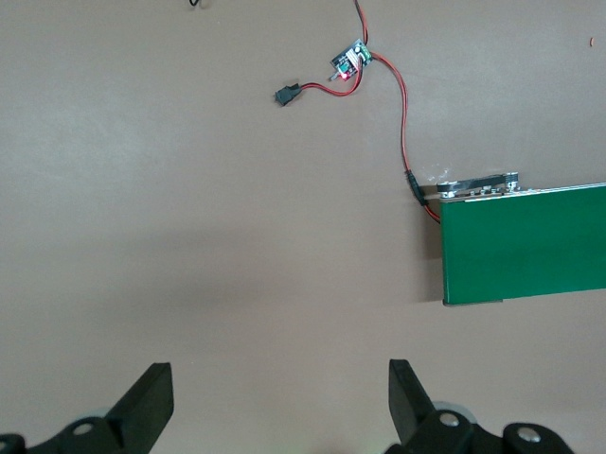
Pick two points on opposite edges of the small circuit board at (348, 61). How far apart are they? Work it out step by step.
Actual span ≈ 5.7 cm
Opposite edges: (333, 73), (367, 48)
Span in pixels = √((367 − 333)² + (73 − 48)²) = 42 px
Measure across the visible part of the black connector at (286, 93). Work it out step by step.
Actual span ≈ 3.8 cm
Opposite edges: (276, 101), (298, 86)
Span in pixels = √((298 − 276)² + (101 − 86)²) = 27 px
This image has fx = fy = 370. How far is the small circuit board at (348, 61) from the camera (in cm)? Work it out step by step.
Depth = focal length × actual span ÷ span in pixels = 370 × 5.7 ÷ 42 = 50.2 cm
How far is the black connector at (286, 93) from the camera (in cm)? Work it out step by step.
Depth = focal length × actual span ÷ span in pixels = 370 × 3.8 ÷ 27 = 52.1 cm
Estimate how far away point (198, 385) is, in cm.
63.7
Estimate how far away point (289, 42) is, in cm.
52.2
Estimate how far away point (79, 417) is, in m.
0.655
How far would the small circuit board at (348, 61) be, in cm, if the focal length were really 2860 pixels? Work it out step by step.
Depth = focal length × actual span ÷ span in pixels = 2860 × 5.7 ÷ 42 = 388.1 cm
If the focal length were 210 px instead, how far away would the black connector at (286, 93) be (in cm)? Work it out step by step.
Depth = focal length × actual span ÷ span in pixels = 210 × 3.8 ÷ 27 = 29.6 cm
